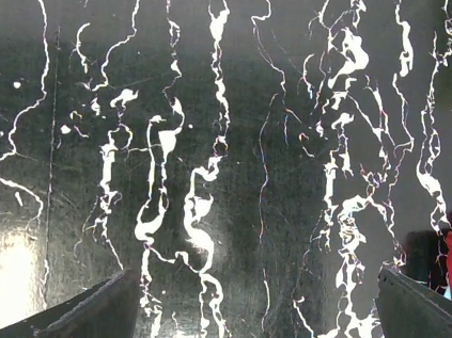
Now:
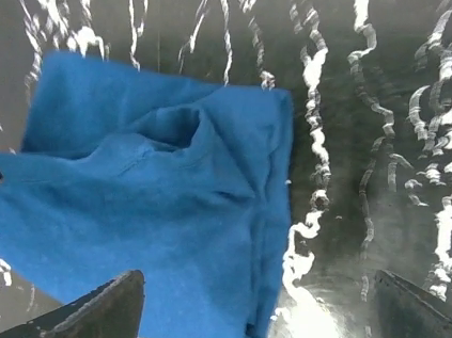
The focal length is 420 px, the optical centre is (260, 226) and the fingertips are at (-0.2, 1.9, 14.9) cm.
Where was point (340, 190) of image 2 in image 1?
[238, 137]
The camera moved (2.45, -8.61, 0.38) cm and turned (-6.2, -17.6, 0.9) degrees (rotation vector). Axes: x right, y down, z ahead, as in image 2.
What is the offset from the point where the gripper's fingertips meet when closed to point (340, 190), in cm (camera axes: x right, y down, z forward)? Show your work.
Same point in image 1: (238, 137)
Lens distortion: small
Corrected for the turn = (238, 137) rotated by (6.2, 17.6, -0.9) degrees = (369, 83)
Shift in y = 83 - 190 = -107 px
Pixels from centre = 83 - 226 = -143 px
Depth = (focal length × move down - pixels from centre × move ahead) / shift = (420 × (-8.61) - (-143) × 0.38) / (-107) = (-3616.2 - (-54.34)) / (-107) = -3561.86 / (-107) = 33.3 cm
Right of the camera = (x - centre x) × depth / focal length = (340 - 260) × 33.3 / 420 = 6.3 cm
Down from the camera = (y - centre y) × depth / focal length = (190 - 226) × 33.3 / 420 = -2.9 cm
Offset = (right, down, depth) - fingertips = (6.3, -2.9, 33.3) - (-0.2, 1.9, 14.9) = (6.5, -4.8, 18.4) cm
Would the fingertips close on that exact spot? no
